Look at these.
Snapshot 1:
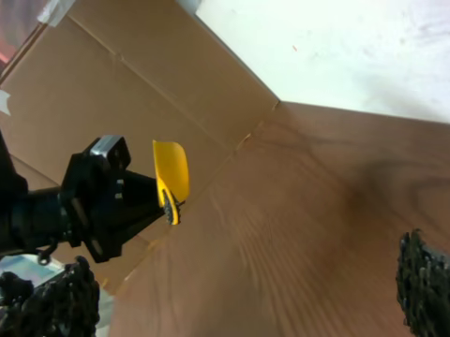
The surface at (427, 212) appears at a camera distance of 33.3 centimeters.
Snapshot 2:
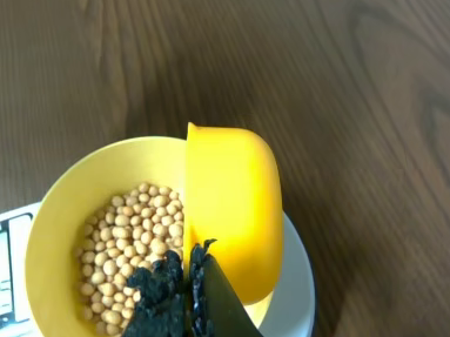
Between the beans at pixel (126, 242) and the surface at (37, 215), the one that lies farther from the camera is the beans at pixel (126, 242).
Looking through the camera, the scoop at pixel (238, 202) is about 12.1 centimeters away.
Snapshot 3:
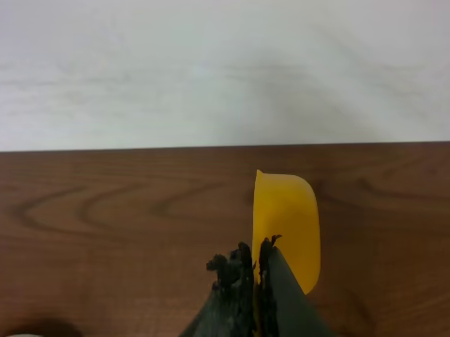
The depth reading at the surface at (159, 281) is 39.0 centimeters.
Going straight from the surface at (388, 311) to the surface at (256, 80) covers 32.4 centimeters.
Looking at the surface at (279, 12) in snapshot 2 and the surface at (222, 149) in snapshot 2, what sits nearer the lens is the surface at (222, 149) in snapshot 2.
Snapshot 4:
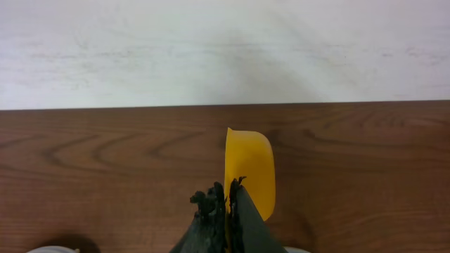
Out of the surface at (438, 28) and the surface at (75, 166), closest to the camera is the surface at (438, 28).
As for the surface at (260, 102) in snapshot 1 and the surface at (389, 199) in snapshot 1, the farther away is the surface at (260, 102) in snapshot 1.
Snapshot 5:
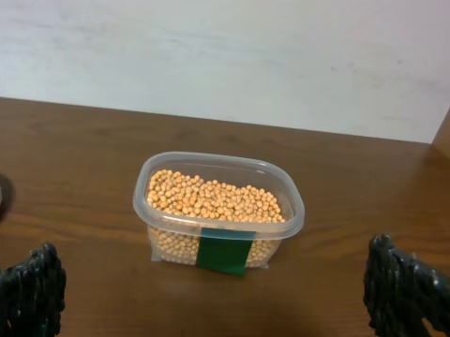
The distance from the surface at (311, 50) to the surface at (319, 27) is 4.0 centimeters.
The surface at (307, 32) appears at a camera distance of 54.6 centimeters.
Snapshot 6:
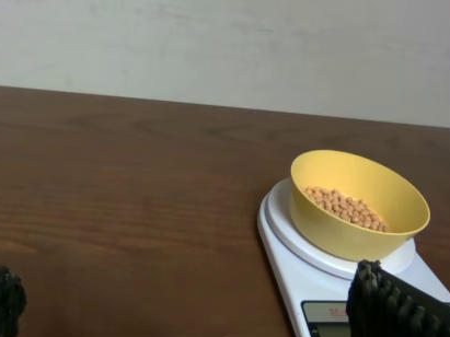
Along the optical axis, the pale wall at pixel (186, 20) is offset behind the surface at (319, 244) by 23.7 centimeters.
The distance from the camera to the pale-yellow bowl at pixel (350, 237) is 28.5 centimeters.
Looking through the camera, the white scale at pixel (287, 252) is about 32.1 centimeters away.
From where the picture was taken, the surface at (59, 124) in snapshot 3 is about 45.2 centimeters away.
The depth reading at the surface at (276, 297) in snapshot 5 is 28.3 centimeters.
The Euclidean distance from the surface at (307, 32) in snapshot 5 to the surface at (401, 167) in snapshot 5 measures 29.4 centimeters.
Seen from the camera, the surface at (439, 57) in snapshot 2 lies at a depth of 35.0 centimeters.
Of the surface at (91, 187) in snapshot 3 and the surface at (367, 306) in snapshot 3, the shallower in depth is the surface at (367, 306) in snapshot 3.
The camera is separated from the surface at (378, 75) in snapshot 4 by 42.7 centimeters.
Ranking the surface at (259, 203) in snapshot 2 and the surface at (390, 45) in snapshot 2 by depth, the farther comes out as the surface at (390, 45) in snapshot 2.
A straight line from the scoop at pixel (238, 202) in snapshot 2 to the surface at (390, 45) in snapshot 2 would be 29.8 centimeters long.
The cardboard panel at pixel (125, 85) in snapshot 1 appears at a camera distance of 83.1 centimeters.
